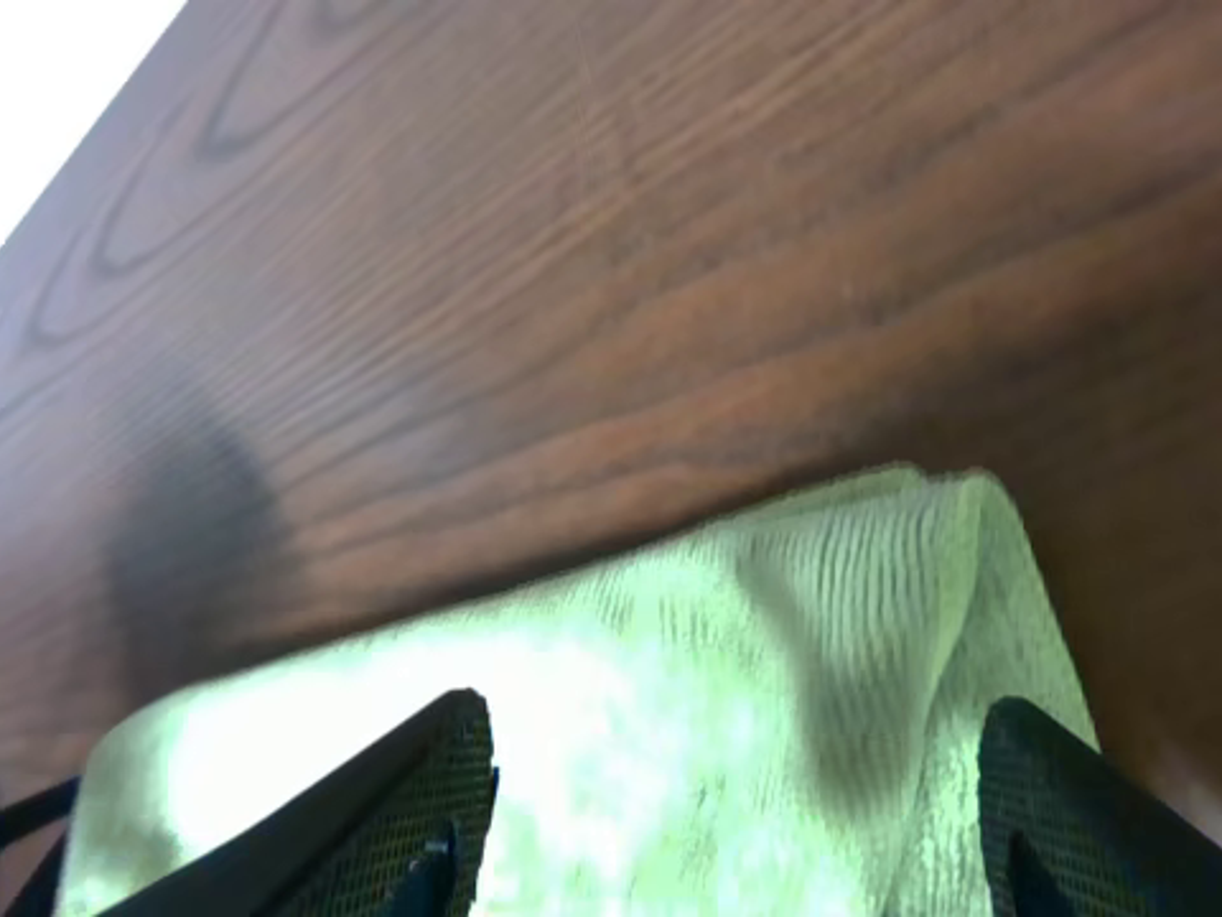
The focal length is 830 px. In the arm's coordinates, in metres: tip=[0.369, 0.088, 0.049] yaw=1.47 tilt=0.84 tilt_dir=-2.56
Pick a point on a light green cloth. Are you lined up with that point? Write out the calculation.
Light green cloth: at (742, 683)
Where the gripper would land if it went straight down: (863, 727)
Error right in the image ≈ -0.022 m
Error up in the image ≈ 0.006 m
Image right, in the arm's axes = (cos(yaw), sin(yaw)) = (cos(1.47), sin(1.47)) = (0.101, 0.995)
Image up, in the arm's axes = (-sin(yaw), cos(yaw)) = (-0.995, 0.101)
Move = error right × image right + error up × image up = -0.022 × (0.101, 0.995) + 0.006 × (-0.995, 0.101) = (-0.008, -0.021) m
New position = tip + move = (0.369, 0.088) + (-0.008, -0.021) = (0.361, 0.067) m
Length of the move = √((-0.008)² + (-0.021)²) = 0.022 m
Lined up (within 0.02 m)? 0.022 ≥ 0.02, so no
